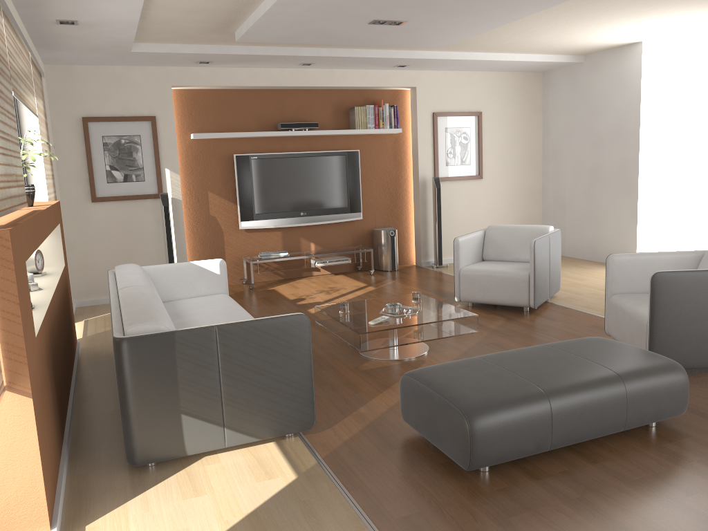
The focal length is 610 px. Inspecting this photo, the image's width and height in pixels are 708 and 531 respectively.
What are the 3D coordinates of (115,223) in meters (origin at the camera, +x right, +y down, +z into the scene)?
(-2.58, -0.45, 6.64)

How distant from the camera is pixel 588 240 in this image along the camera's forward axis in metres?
7.99

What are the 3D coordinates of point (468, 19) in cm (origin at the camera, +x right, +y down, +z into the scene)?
(94, -203, 505)

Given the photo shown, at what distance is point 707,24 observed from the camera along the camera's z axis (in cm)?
614

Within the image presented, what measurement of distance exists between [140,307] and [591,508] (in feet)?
7.40

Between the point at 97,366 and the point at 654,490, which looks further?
the point at 97,366

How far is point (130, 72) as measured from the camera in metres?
6.49

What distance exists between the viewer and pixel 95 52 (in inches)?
225

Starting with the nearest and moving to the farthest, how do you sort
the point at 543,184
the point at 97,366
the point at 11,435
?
the point at 11,435 < the point at 97,366 < the point at 543,184

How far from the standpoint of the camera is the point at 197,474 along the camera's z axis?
2.81 metres

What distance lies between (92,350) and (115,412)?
1482 mm

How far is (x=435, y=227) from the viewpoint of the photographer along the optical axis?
26.0 feet

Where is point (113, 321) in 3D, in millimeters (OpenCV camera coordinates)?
(-1187, 275, 3030)

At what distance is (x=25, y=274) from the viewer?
242cm

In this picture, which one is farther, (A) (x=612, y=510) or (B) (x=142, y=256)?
(B) (x=142, y=256)

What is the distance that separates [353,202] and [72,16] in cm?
410

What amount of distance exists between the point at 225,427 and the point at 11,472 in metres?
0.95

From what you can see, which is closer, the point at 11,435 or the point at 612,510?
the point at 11,435

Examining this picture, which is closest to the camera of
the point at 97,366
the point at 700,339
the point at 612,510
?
the point at 612,510

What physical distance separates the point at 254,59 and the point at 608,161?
14.4 ft

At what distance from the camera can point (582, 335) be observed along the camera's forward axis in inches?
185

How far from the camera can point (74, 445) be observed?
3176mm

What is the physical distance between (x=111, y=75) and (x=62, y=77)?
18.5 inches
